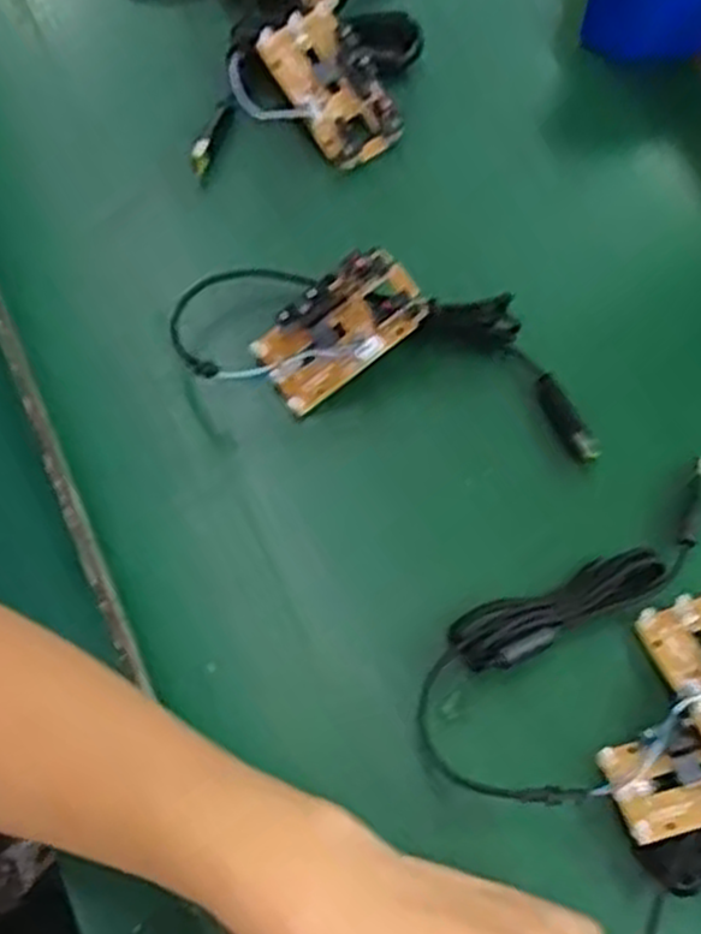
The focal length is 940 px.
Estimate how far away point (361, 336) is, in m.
0.430
